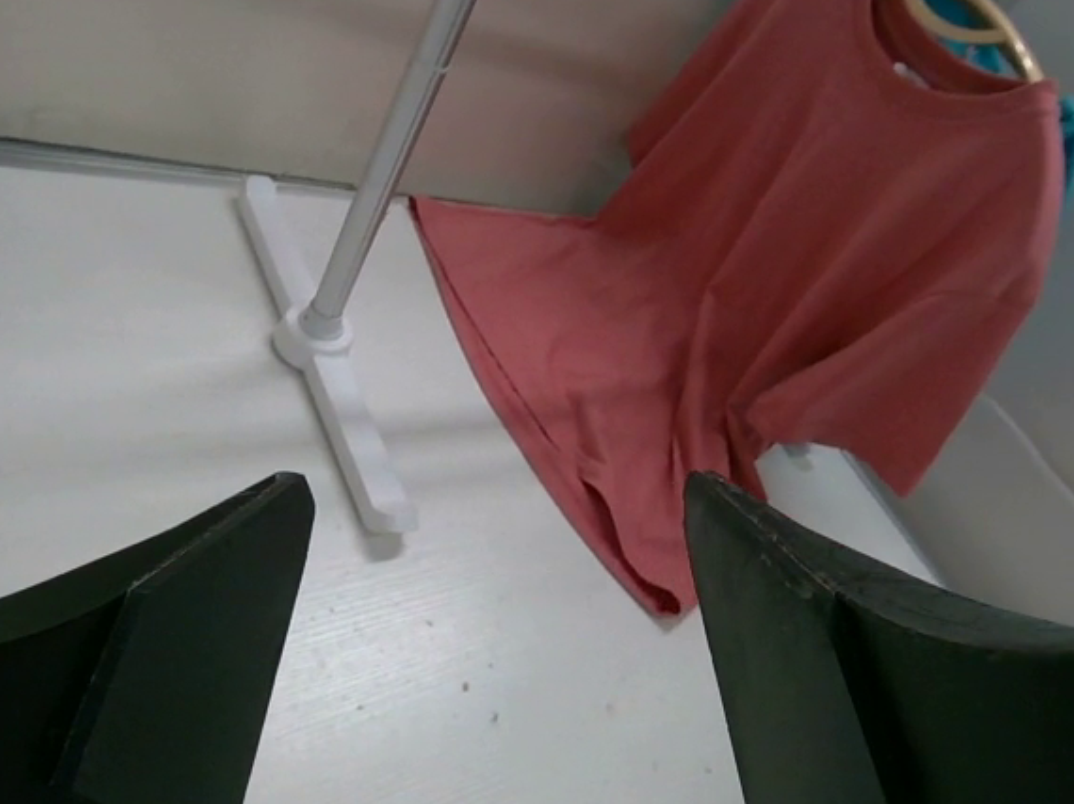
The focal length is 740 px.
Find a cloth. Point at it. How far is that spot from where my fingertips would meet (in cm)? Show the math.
Where the fingertips would meet: at (492, 484), depth ≈ 14.9 cm
Cloth: at (811, 266), depth ≈ 66.7 cm
Ahead = object depth - fingertip depth = 66.7 - 14.9 = 51.8 cm
Right of the fingertips ≈ 26.9 cm
Down from the fingertips ≈ -14.1 cm
Total distance = √(ahead² + right² + down²) = √(51.8² + 26.9² + (-14.1)²) = 60.0 cm
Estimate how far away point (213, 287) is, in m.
0.59
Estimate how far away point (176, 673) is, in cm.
9.3
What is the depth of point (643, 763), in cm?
49.7
